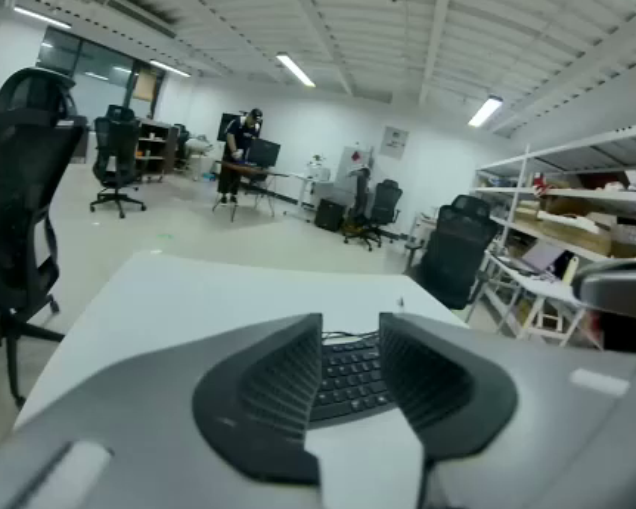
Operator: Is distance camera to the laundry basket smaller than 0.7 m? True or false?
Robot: No laundry basket in view, so I can't say.
Operator: Locate a keyboard and estimate the distance from the camera (meters).
Robot: 354,376, 0.33 m
